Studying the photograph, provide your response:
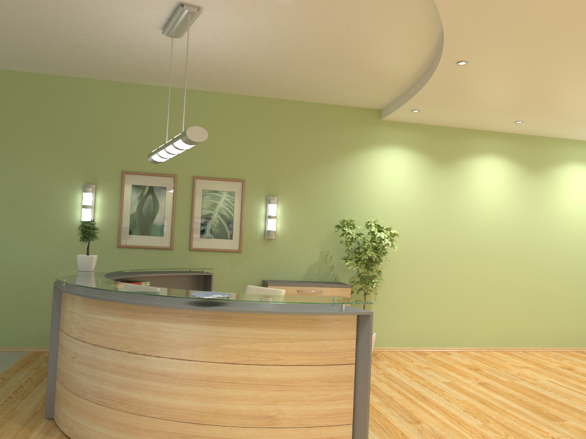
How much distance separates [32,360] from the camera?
19.2 ft

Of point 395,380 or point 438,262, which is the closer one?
point 395,380

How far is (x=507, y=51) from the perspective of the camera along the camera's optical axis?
4669 mm

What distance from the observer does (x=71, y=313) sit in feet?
12.5

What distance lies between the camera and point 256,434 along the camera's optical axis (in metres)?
3.17

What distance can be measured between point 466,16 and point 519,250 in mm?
4843

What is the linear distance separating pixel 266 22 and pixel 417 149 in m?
3.63

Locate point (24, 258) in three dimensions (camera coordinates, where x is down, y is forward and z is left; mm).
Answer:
(489, 6327, 3342)

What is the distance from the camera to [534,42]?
4.44m

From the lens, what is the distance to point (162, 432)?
10.6 ft

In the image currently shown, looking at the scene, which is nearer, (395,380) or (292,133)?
(395,380)

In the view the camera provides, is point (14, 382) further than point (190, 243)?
No

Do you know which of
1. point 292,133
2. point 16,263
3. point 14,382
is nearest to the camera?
point 14,382

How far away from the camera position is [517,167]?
7.86 meters

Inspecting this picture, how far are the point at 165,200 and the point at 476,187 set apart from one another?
459cm

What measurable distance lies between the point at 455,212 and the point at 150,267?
4.49 m

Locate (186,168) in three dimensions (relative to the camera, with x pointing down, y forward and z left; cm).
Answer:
(-68, 679, 142)

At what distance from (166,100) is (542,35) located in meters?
4.52

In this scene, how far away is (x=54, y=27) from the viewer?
4.96m

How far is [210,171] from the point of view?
6854 mm

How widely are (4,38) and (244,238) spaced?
358 centimetres

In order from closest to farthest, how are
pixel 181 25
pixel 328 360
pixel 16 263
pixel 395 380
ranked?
1. pixel 328 360
2. pixel 181 25
3. pixel 395 380
4. pixel 16 263

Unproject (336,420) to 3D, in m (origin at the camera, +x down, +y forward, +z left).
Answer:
(1.30, 3.27, -0.28)
